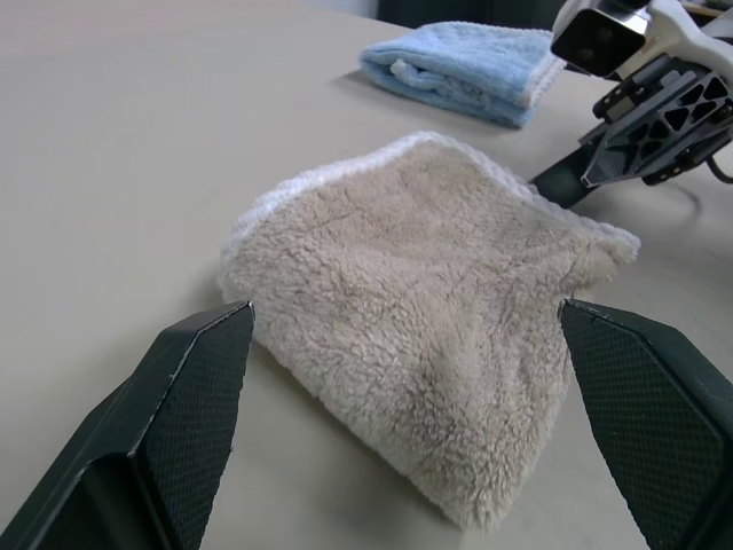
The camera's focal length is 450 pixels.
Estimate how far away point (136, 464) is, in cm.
5.6
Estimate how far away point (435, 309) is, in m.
0.145
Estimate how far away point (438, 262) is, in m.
0.170
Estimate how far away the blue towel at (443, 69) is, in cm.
38.9
